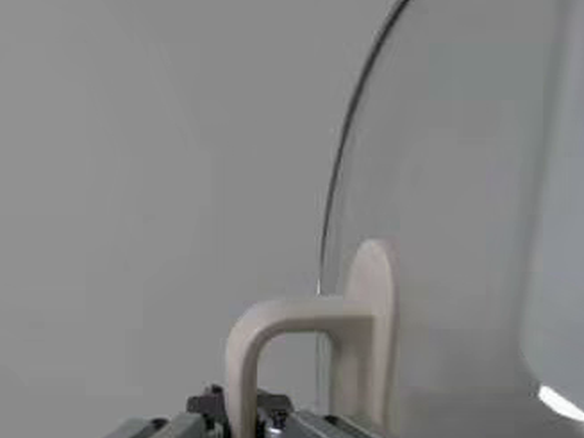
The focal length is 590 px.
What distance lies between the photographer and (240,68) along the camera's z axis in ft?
1.899

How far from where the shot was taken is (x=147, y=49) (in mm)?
567

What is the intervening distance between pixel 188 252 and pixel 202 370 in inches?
5.81

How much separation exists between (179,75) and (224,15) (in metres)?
0.070

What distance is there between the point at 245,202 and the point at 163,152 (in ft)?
0.327

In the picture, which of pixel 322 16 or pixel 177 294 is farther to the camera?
pixel 177 294

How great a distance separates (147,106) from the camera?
22.92 inches

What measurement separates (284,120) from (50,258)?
0.967 feet

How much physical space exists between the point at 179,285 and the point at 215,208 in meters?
0.098

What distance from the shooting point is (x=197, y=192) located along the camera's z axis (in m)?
0.612

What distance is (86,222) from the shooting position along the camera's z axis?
2.010ft

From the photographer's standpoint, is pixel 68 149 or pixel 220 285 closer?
pixel 68 149

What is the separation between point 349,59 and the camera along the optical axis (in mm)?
585

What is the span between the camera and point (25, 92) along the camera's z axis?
56.9 centimetres

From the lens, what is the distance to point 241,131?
0.596 metres

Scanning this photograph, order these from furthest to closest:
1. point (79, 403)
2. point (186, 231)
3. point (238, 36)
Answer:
point (79, 403)
point (186, 231)
point (238, 36)

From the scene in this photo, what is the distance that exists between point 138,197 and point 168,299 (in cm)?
12.1

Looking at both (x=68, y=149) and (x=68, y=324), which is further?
(x=68, y=324)

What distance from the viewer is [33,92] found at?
569mm

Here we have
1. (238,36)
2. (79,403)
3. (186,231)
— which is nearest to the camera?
(238,36)

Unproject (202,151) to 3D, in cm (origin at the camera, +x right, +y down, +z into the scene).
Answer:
(-9.2, -6.9, 60.0)

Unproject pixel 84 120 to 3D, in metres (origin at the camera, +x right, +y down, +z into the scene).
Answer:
(-0.211, -0.100, 0.582)

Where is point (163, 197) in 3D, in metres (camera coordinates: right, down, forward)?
(-0.136, -0.023, 0.611)
